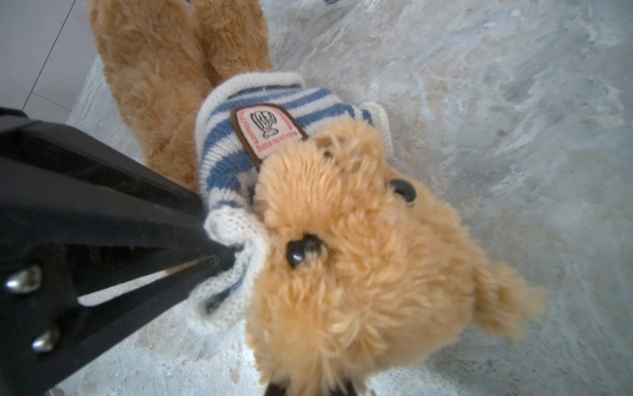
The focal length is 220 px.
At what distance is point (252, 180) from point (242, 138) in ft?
0.074

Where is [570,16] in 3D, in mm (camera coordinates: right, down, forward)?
(176, -122, 149)

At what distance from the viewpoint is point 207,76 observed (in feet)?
0.530

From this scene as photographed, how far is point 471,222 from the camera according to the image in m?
0.145

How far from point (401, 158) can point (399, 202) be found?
0.378 feet

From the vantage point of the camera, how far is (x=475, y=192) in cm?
14.8

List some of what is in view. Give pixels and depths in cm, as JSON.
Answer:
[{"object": "teddy bear", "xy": [360, 274], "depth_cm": 6.3}]

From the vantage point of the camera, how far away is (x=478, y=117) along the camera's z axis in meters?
0.157

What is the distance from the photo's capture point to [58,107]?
1.585ft

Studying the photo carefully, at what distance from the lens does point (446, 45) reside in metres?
0.177

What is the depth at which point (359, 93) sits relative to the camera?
0.652 ft

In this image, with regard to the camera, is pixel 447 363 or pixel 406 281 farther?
pixel 447 363

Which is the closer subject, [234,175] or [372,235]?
[372,235]

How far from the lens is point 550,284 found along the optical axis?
125 mm

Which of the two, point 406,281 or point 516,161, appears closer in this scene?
point 406,281

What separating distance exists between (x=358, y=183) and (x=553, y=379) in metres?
0.152

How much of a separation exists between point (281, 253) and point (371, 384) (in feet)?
0.435

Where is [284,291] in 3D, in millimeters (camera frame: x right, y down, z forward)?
(-6, 21, 65)
